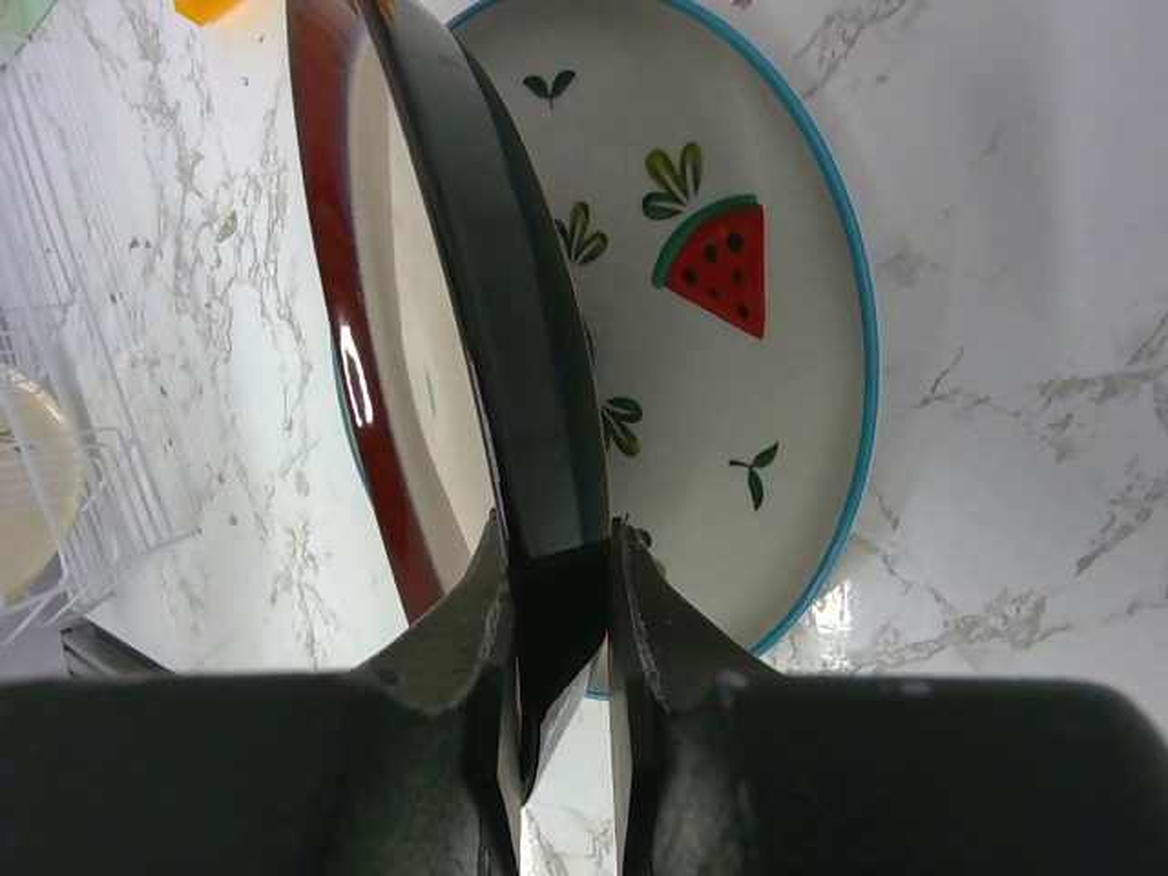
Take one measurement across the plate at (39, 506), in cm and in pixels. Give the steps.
Actual size ≈ 14.5 cm
Edge pixels: (41, 389), (41, 573)
Size in the image = 573 − 389 = 184 px
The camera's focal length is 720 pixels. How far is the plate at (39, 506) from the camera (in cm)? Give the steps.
Depth = focal length × actual size ÷ size in the image = 720 × 14.5 ÷ 184 = 56.7 cm
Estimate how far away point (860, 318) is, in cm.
16.7
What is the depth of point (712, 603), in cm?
20.2
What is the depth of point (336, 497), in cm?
33.6
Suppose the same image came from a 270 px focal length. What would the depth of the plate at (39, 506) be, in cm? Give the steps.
Depth = focal length × actual size ÷ size in the image = 270 × 14.5 ÷ 184 = 21.3 cm
